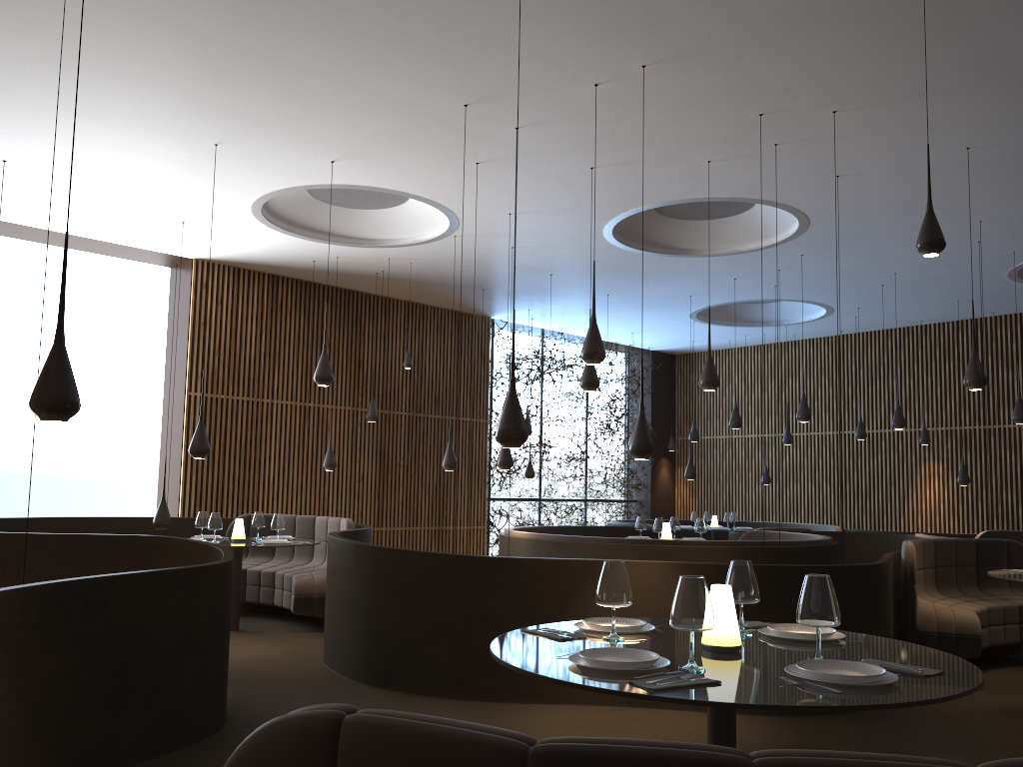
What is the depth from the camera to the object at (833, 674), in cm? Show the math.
Edge pixels: (784, 669), (897, 675)
Real size across the view ≈ 35.1 cm
Size in pixels = √((897 - 784)² + (675 - 669)²) = 113 px
Focal length ≈ 890 px
Depth = focal length × real size / size in pixels = 890 × 35.1 / 113 = 276.5 cm
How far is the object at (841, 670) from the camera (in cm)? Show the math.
Edge pixels: (785, 668), (884, 675)
Real size across the view ≈ 30.6 cm
Size in pixels = √((884 - 785)² + (675 - 668)²) = 99 px
Depth = focal length × real size / size in pixels = 890 × 30.6 / 99 = 275.1 cm
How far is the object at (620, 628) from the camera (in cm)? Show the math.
Edge pixels: (576, 627), (655, 627)
Real size across the view ≈ 32.3 cm
Size in pixels = 655 - 576 = 79 px
Depth = focal length × real size / size in pixels = 890 × 32.3 / 79 = 363.9 cm
